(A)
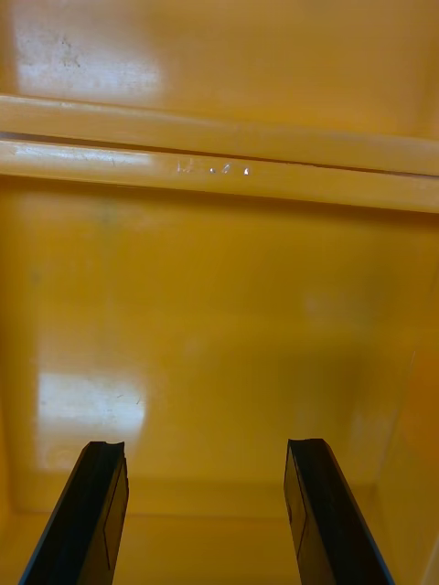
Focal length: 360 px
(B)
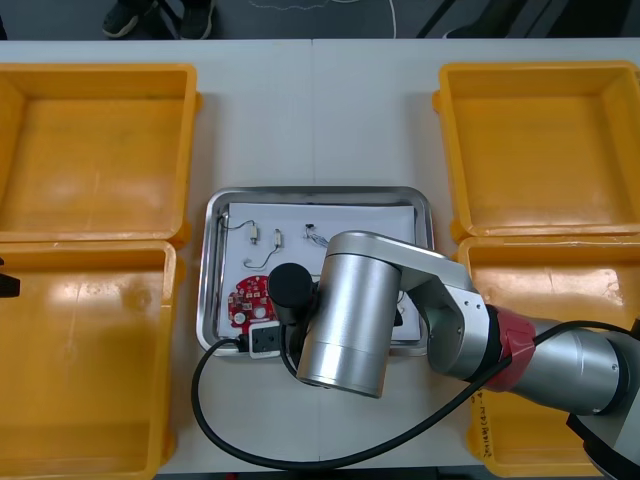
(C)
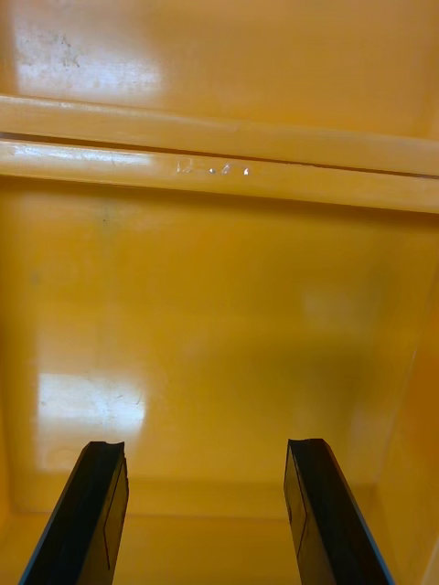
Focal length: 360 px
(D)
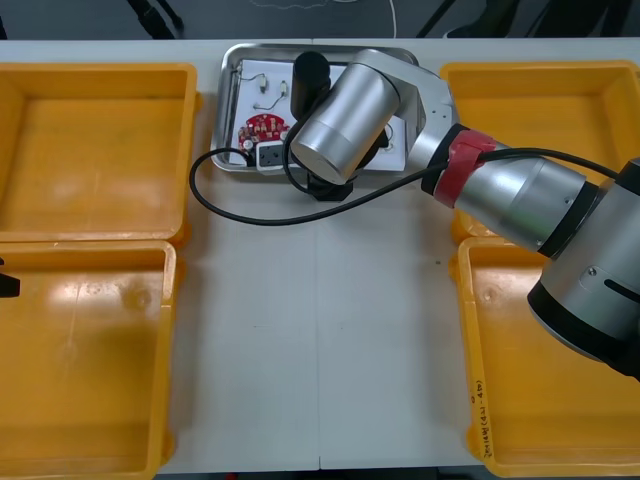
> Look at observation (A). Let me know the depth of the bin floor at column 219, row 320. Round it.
0.25 metres
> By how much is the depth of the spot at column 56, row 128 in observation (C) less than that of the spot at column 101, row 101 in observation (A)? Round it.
0.05 metres
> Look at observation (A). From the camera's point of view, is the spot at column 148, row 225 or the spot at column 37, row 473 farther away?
the spot at column 37, row 473
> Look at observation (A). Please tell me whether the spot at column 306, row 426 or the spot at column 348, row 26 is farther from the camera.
the spot at column 306, row 426
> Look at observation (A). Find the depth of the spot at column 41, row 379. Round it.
0.26 metres
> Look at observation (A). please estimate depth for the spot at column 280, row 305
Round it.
0.25 metres
